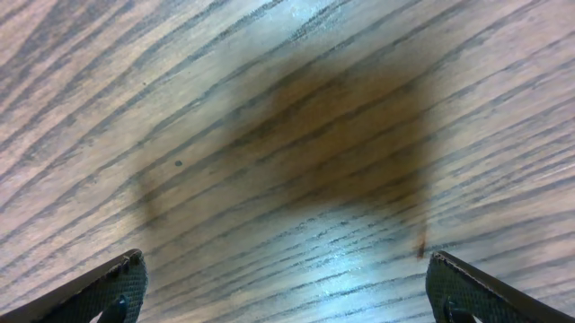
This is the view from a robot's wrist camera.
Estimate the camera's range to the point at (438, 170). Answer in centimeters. About 9.4cm
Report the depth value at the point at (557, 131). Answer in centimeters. About 8.7cm
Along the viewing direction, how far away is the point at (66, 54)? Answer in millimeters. About 94mm
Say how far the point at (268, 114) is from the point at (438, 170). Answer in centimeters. About 5.8cm
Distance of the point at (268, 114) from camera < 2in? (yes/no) No
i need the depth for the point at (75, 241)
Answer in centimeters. About 11.5cm
